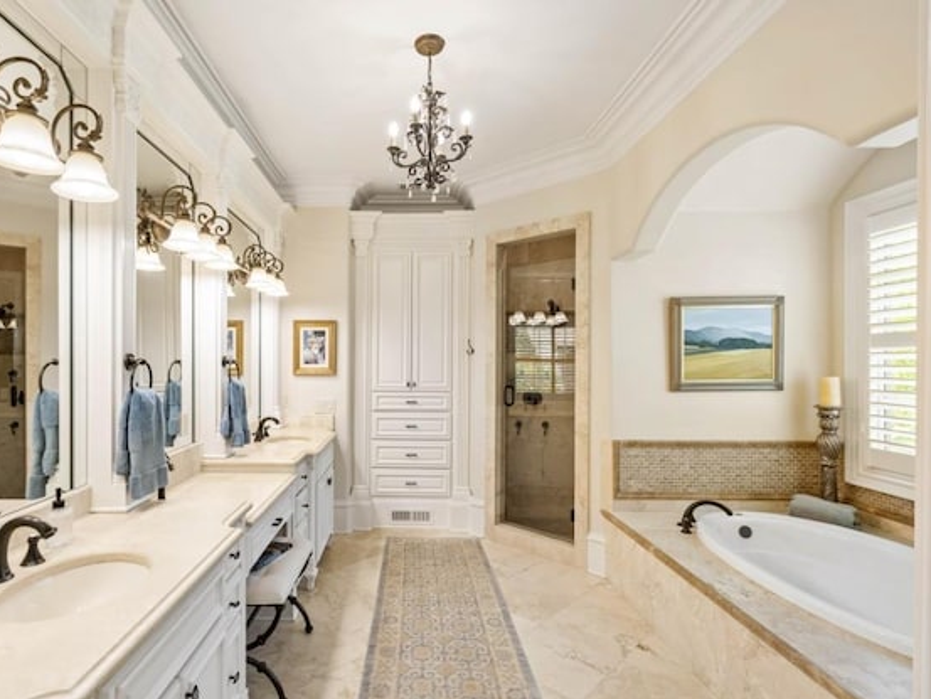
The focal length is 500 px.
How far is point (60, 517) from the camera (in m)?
1.591
